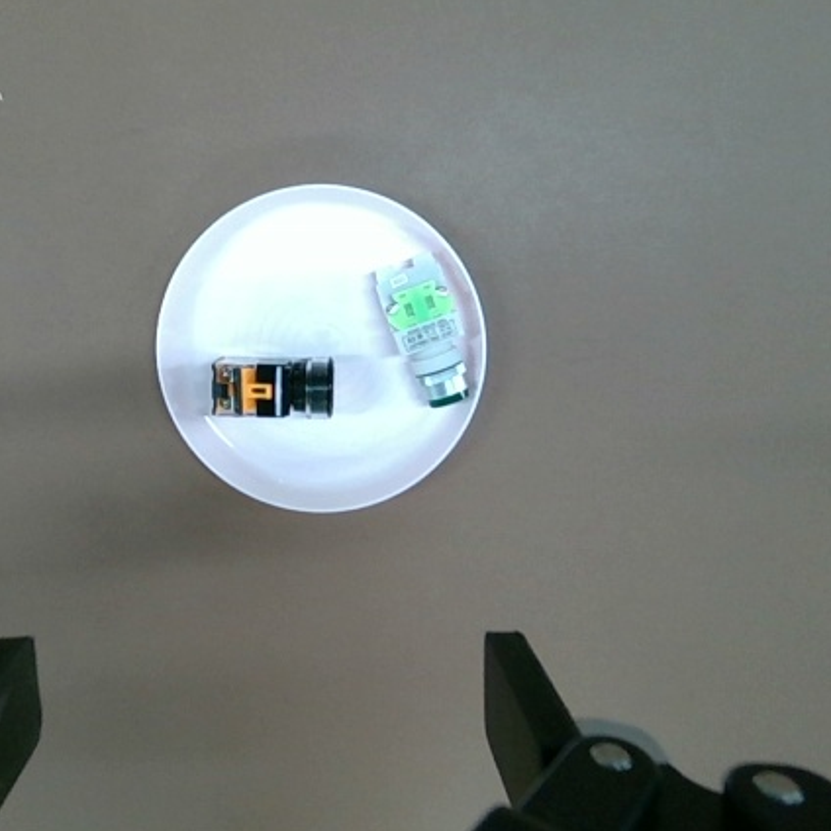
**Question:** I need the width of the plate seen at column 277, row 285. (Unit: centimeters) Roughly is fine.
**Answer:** It measures about 18 cm.

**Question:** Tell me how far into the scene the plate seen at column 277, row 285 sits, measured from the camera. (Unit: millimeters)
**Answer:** 435 mm or so.

